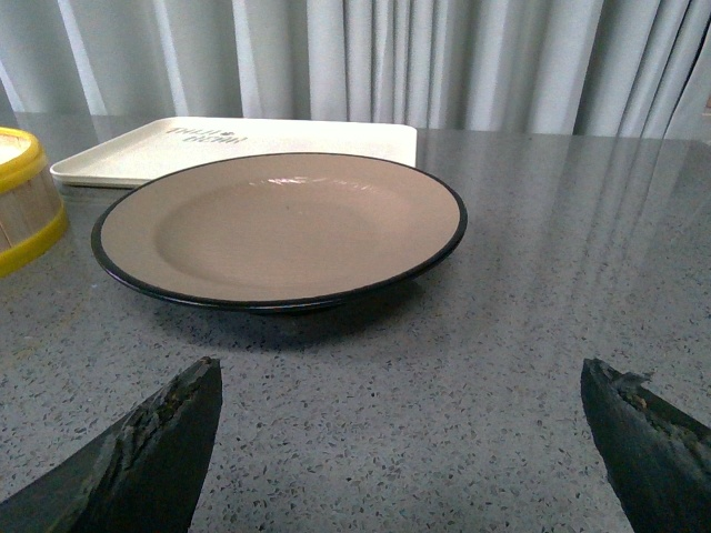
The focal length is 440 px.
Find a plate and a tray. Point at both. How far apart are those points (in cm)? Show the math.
Plate: pixel (278, 232), depth ~ 31.2 cm
Tray: pixel (163, 147), depth ~ 57.3 cm
Difference across the image ~ 23.7 cm
Depth difference = 57.3 - 31.2 = 26.1 cm
Straight-line distance = sqrt(difference across the image**2 + depth difference**2) = sqrt(23.7**2 + 26.1**2) = 35.3 cm
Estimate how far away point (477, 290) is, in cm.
28.6
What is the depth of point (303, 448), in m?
0.179
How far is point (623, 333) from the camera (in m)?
0.250
